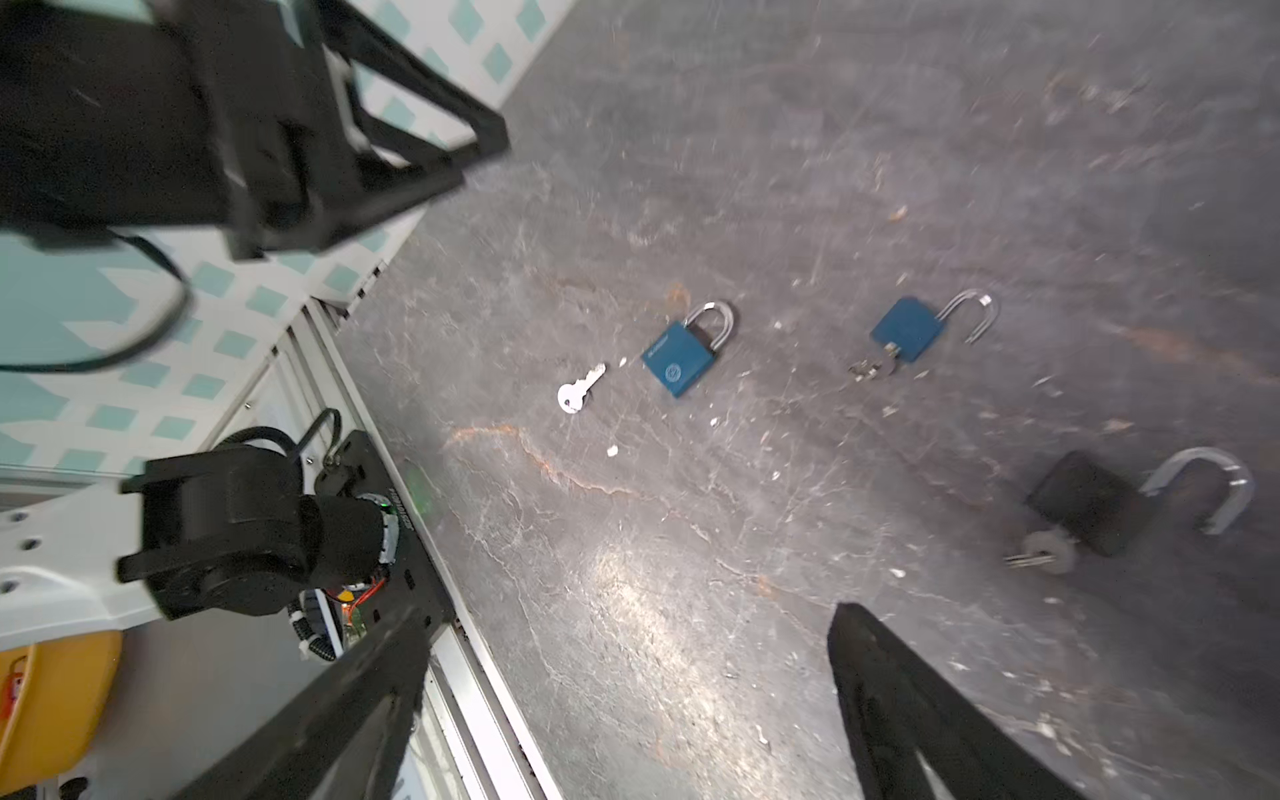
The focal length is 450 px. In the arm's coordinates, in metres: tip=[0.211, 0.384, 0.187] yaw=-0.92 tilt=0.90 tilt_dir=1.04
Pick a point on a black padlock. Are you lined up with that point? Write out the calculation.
Black padlock: at (1088, 501)
Spot straight below the gripper: (762, 587)
Gap right in the image ≈ 0.143 m
Gap up in the image ≈ 0.036 m
Image right, in the arm's axes = (cos(yaw), sin(yaw)) = (cos(-0.92), sin(-0.92)) = (0.606, -0.796)
Image up, in the arm's axes = (-sin(yaw), cos(yaw)) = (0.796, 0.606)
Move = gap right × image right + gap up × image up = 0.143 × (0.606, -0.796) + 0.036 × (0.796, 0.606) = (0.115, -0.092) m
Target = tip + move = (0.211, 0.384) + (0.115, -0.092) = (0.326, 0.292) m
Length of the move = √(0.115² + (-0.092)²) = 0.147 m
Lined up (within 0.02 m)? 0.147 ≥ 0.02, so no
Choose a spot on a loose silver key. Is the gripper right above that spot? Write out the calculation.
Loose silver key: at (581, 388)
Spot straight below the gripper: (762, 587)
Gap right in the image ≈ -0.115 m
Gap up in the image ≈ 0.124 m
Image right, in the arm's axes = (cos(yaw), sin(yaw)) = (cos(-0.92), sin(-0.92)) = (0.606, -0.796)
Image up, in the arm's axes = (-sin(yaw), cos(yaw)) = (0.796, 0.606)
Move = gap right × image right + gap up × image up = -0.115 × (0.606, -0.796) + 0.124 × (0.796, 0.606) = (0.029, 0.167) m
Target = tip + move = (0.211, 0.384) + (0.029, 0.167) = (0.240, 0.551) m
Length of the move = √(0.029² + 0.167²) = 0.169 m
Lined up (within 0.02 m)? 0.169 ≥ 0.02, so no
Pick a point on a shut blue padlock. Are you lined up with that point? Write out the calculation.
Shut blue padlock: at (681, 358)
Spot straight below the gripper: (762, 587)
Gap right in the image ≈ -0.034 m
Gap up in the image ≈ 0.128 m
Image right, in the arm's axes = (cos(yaw), sin(yaw)) = (cos(-0.92), sin(-0.92)) = (0.606, -0.796)
Image up, in the arm's axes = (-sin(yaw), cos(yaw)) = (0.796, 0.606)
Move = gap right × image right + gap up × image up = -0.034 × (0.606, -0.796) + 0.128 × (0.796, 0.606) = (0.081, 0.105) m
Target = tip + move = (0.211, 0.384) + (0.081, 0.105) = (0.292, 0.489) m
Length of the move = √(0.081² + 0.105²) = 0.133 m
Lined up (within 0.02 m)? 0.133 ≥ 0.02, so no
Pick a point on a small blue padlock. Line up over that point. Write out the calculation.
Small blue padlock: at (908, 331)
Spot straight below the gripper: (762, 587)
Gap right in the image ≈ 0.091 m
Gap up in the image ≈ 0.122 m
Image right, in the arm's axes = (cos(yaw), sin(yaw)) = (cos(-0.92), sin(-0.92)) = (0.606, -0.796)
Image up, in the arm's axes = (-sin(yaw), cos(yaw)) = (0.796, 0.606)
Move = gap right × image right + gap up × image up = 0.091 × (0.606, -0.796) + 0.122 × (0.796, 0.606) = (0.152, 0.001) m
Target = tip + move = (0.211, 0.384) + (0.152, 0.001) = (0.363, 0.385) m
Length of the move = √(0.152² + 0.001²) = 0.152 m
Lined up already (within 0.02 m)? 0.152 ≥ 0.02, so no
